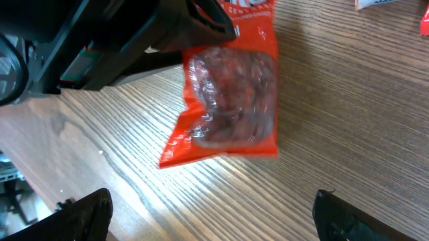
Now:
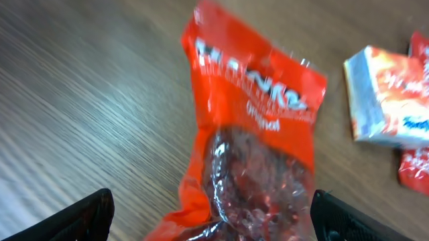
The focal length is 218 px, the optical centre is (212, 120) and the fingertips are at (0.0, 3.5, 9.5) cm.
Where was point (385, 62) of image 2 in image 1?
out of view
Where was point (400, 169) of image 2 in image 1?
[424, 18]
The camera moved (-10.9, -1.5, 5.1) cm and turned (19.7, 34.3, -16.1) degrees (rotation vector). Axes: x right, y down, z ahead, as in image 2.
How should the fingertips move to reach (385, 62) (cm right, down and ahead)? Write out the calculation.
In image 1: out of view, so can't triangulate
Depth ≈ 16.9 cm
Right of the camera ≈ 13.6 cm
Down from the camera ≈ -4.5 cm
Offset = (right, down, depth) - fingertips = (13.6, -4.5, 16.9) - (0.0, 3.5, 9.5) = (13.6, -8.0, 7.4) cm
If I closed now, would that point be between the fingertips? no
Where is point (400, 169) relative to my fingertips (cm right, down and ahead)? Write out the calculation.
In image 1: (424, 18)
Lens distortion: small
Corrected for the turn = (424, 18) rotated by (-19.7, -34.3, 16.1) degrees = (250, 143)
Disparity in x = 250 - 400 = -150 px
Pixels from centre = 250 - 212 = 38 px
Depth = (focal length · move right - pixels from centre · move ahead) / disparity = (218 · (-10.9) - 38 · 5.1) / (-150) = (-2376.2 - 193.8) / (-150) = -2570 / (-150) = 17.1 cm
Right of the camera ≈ 14.9 cm
Down from the camera ≈ 3.9 cm
Offset = (right, down, depth) - fingertips = (14.9, 3.9, 17.1) - (0.0, 3.5, 9.5) = (14.9, 0.4, 7.6) cm
If I closed now, would that point be between the fingertips? no
